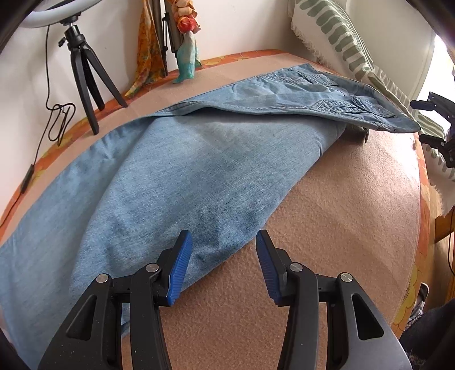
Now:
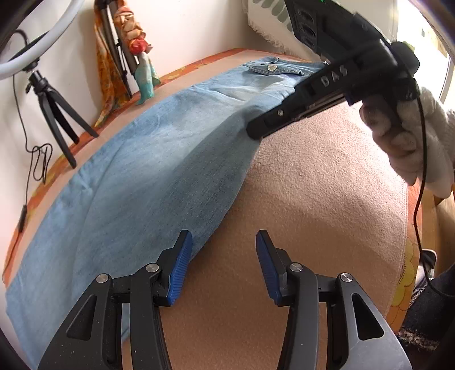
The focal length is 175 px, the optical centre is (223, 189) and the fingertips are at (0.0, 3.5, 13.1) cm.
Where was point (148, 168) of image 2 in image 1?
[187, 146]
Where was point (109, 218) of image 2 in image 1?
[136, 193]
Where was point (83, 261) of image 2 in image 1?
[94, 238]
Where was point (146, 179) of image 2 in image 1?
[183, 157]
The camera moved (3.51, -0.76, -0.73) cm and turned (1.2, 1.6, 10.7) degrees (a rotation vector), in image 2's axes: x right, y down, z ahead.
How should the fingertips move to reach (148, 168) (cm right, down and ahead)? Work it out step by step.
Same point in image 1: (187, 146)
Lens distortion: too large to triangulate
Estimated depth ≈ 18.3 cm
Right of the camera ≈ -8.5 cm
Down from the camera ≈ -2.3 cm
From the fingertips = (right, down, depth) - fingertips = (-8.5, -2.3, 18.3) - (0.0, 3.5, 13.1) = (-8.5, -5.8, 5.2) cm
Would the fingertips close on that exact spot? no
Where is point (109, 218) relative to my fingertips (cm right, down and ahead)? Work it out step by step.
Same point in image 1: (136, 193)
Lens distortion: too large to triangulate
Estimated depth ≈ 14.2 cm
Right of the camera ≈ -11.1 cm
Down from the camera ≈ 2.9 cm
From the fingertips = (right, down, depth) - fingertips = (-11.1, 2.9, 14.2) - (0.0, 3.5, 13.1) = (-11.1, -0.6, 1.1) cm
Would the fingertips close on that exact spot? no
